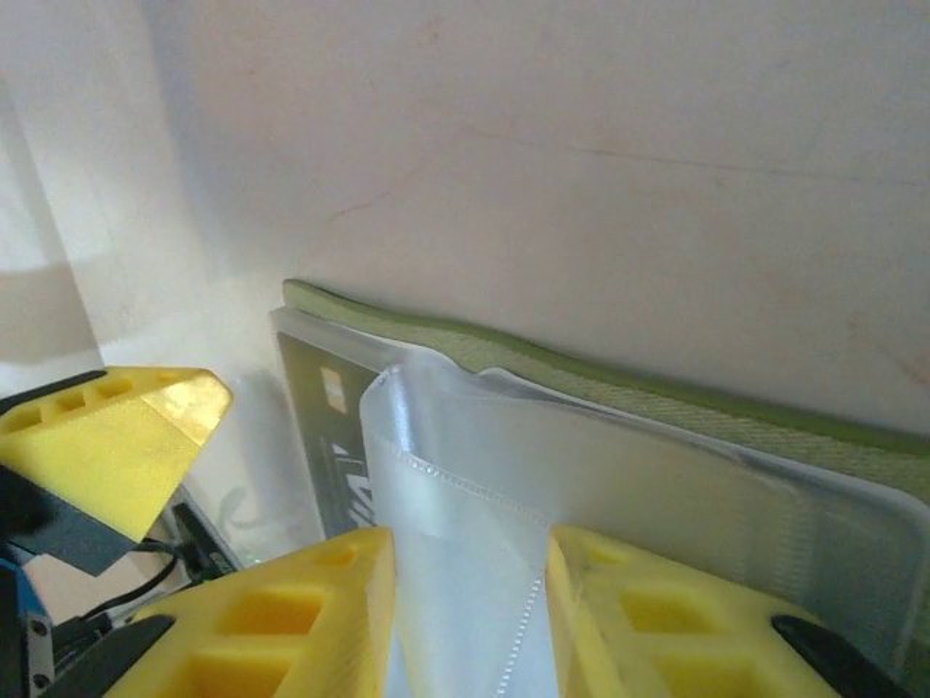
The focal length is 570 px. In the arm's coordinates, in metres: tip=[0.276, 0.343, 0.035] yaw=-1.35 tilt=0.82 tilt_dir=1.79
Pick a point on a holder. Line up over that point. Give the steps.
Holder: pixel (611, 381)
Going straight down, the gripper lands at: (537, 506)
Offset right in the picture ~ 0.010 m
Offset up in the picture ~ 0.030 m
Picture right, in the arm's axes = (cos(yaw), sin(yaw)) = (cos(-1.35), sin(-1.35)) = (0.219, -0.976)
Picture up, in the arm's axes = (-sin(yaw), cos(yaw)) = (0.976, 0.219)
Move = offset right * picture right + offset up * picture up = 0.010 * (0.219, -0.976) + 0.030 * (0.976, 0.219) = (0.031, -0.003) m
Goal = tip + move = (0.276, 0.343) + (0.031, -0.003) = (0.307, 0.340) m
Length of the move = sqrt(0.031**2 + (-0.003)**2) = 0.031 m
Already lined up (within 0.02 m)? 0.031 >= 0.02, so no
